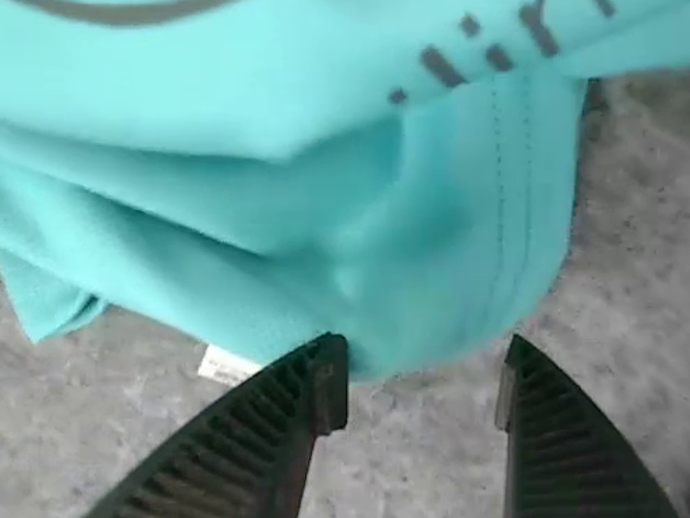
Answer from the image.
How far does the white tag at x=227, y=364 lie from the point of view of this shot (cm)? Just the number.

16.2

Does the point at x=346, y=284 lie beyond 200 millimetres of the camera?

No.

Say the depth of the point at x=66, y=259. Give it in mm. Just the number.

138

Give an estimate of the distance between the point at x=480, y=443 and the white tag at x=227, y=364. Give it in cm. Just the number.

7.0

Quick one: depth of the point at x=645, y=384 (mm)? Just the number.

155

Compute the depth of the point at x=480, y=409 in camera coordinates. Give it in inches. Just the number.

6.4

